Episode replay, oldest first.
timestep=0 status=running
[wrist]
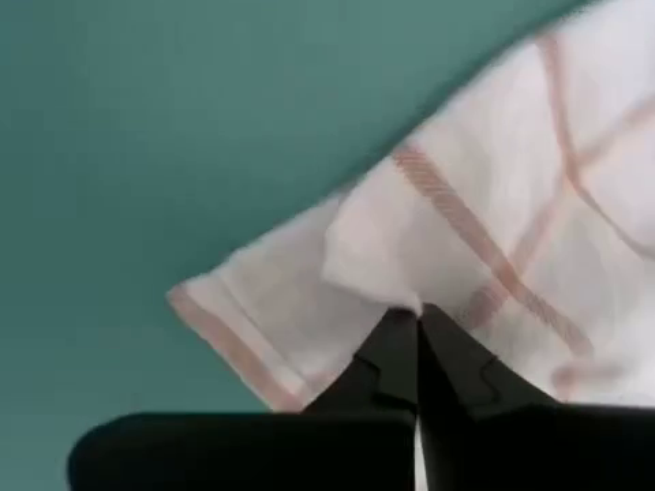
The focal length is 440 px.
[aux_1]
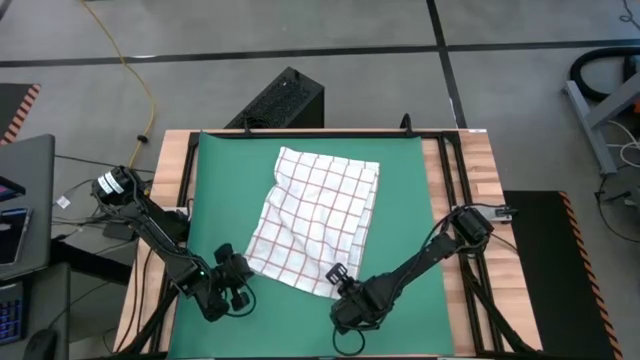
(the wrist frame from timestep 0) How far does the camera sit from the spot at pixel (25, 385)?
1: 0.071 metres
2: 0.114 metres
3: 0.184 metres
2
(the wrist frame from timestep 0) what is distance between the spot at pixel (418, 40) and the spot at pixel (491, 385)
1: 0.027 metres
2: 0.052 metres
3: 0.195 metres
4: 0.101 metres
4
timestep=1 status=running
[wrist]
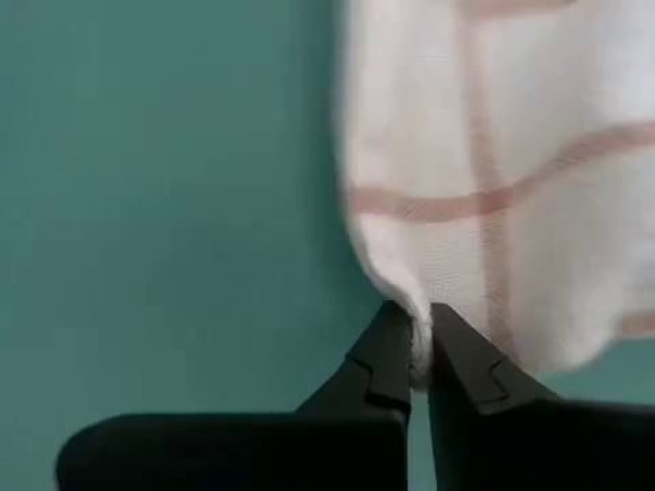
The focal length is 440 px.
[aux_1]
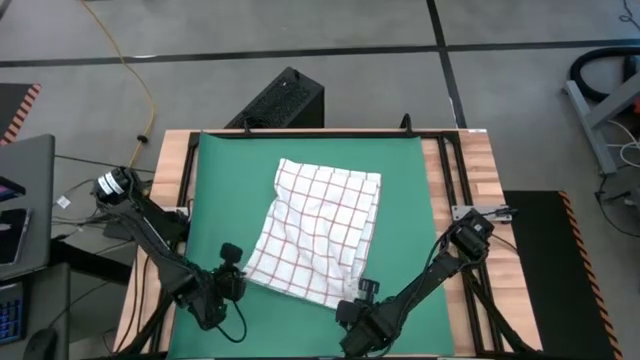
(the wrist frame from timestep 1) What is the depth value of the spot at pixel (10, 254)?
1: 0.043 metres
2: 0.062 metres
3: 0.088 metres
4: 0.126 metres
4
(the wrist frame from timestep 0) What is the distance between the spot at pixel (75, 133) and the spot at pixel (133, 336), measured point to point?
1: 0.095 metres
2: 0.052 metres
2
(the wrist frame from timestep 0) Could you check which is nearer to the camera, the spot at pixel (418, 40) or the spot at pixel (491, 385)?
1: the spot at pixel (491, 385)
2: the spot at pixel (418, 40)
1
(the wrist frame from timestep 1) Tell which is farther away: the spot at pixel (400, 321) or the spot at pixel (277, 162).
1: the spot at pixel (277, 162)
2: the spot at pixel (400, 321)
1
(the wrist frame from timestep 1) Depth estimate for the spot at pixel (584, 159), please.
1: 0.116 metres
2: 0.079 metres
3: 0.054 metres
1
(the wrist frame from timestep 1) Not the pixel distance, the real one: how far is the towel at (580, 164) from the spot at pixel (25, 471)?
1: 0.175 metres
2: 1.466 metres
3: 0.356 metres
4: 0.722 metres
1
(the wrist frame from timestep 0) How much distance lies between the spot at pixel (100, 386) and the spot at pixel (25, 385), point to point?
0.016 metres.
